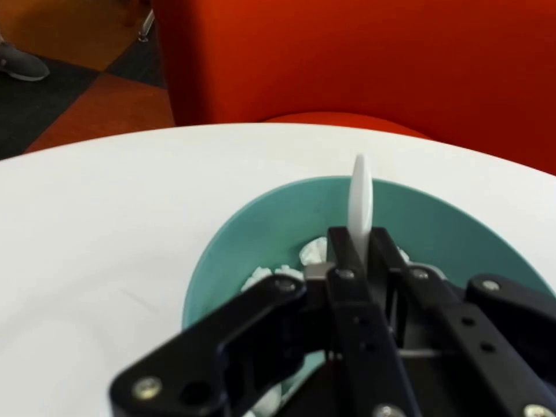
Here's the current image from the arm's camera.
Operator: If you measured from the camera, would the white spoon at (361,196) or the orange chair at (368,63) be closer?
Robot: Checking the white spoon at (361,196) against the orange chair at (368,63), the one with less depth is the white spoon.
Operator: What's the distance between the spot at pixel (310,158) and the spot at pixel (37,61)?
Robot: The spot at pixel (310,158) and the spot at pixel (37,61) sit about 62.9 inches from each other.
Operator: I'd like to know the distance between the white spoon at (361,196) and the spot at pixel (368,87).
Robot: The vector from the white spoon at (361,196) to the spot at pixel (368,87) has a length of 31.7 inches.
